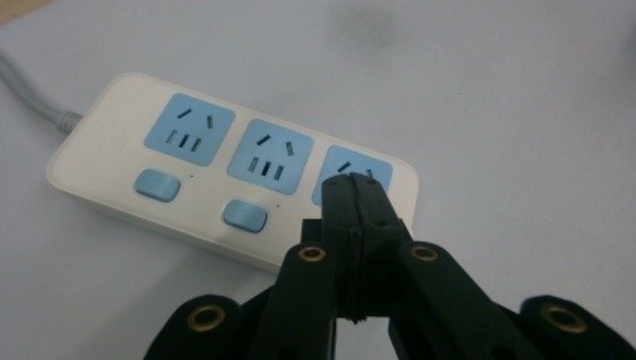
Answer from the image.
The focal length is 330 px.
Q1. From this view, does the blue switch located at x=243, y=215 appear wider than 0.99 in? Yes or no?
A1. No

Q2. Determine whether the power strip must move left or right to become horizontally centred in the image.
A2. Right

